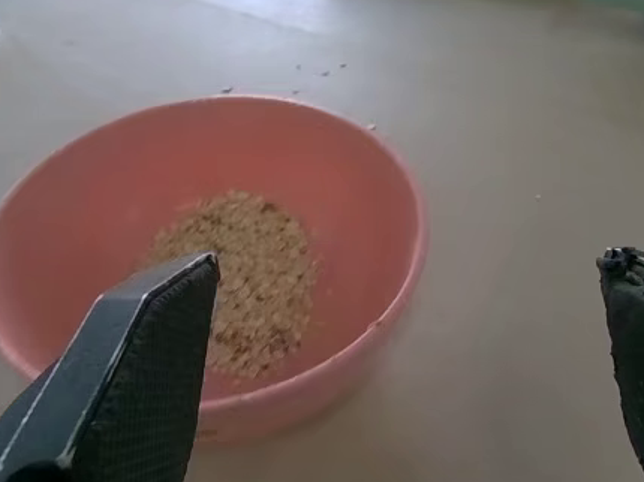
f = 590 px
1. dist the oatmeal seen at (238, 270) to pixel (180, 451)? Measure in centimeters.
14.4 centimetres
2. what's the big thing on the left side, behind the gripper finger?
a pink bowl
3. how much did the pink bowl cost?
can't tell from the photo
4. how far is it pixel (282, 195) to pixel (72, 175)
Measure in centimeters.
7.5 centimetres
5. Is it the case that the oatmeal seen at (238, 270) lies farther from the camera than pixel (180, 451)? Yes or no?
yes
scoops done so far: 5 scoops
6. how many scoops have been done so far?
5 scoops have been done so far.
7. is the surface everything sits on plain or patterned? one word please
plain
